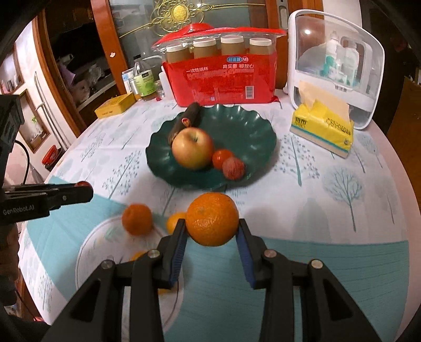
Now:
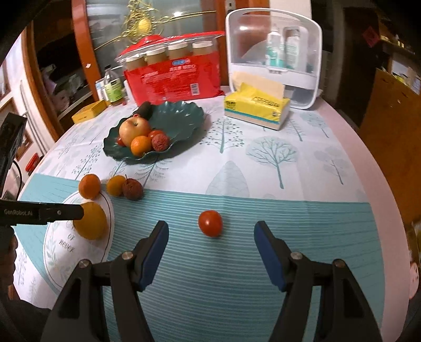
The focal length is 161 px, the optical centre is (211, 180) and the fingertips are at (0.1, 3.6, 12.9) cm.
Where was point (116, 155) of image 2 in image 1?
[168, 175]
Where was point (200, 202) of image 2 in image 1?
[288, 250]
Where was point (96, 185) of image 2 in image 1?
[148, 219]
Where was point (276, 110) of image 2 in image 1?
[348, 138]
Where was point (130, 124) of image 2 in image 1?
[189, 139]
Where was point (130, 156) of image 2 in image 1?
[193, 184]
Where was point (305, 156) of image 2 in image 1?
[368, 192]
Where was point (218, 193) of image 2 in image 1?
[304, 239]
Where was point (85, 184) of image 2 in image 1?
[132, 217]
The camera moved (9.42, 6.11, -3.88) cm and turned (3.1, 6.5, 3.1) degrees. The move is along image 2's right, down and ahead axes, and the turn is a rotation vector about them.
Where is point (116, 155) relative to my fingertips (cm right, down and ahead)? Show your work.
In image 1: (168, 175)
Lens distortion: too large to triangulate
Depth by eye ≈ 27.8 cm
Right of the camera ≈ -18.9 cm
Down from the camera ≈ -5.2 cm
From the fingertips = (right, down, depth) − fingertips = (-18.9, -5.2, 27.8) − (0.1, 3.6, 12.9) = (-19.0, -8.8, 14.9) cm
Is that point where the fingertips would close? no
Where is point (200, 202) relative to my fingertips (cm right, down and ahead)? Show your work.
In image 1: (288, 250)
Lens distortion: too large to triangulate
Depth by eye ≈ 21.1 cm
Right of the camera = (x − centre x) × depth ÷ focal length = (200 − 211) × 21.1 ÷ 161 = -1.4 cm
Down from the camera = (y − centre y) × depth ÷ focal length = (202 − 180) × 21.1 ÷ 161 = 2.9 cm
From the fingertips = (right, down, depth) − fingertips = (-1.4, 2.9, 21.1) − (0.1, 3.6, 12.9) = (-1.5, -0.7, 8.2) cm
Is that point where the fingertips would close? no
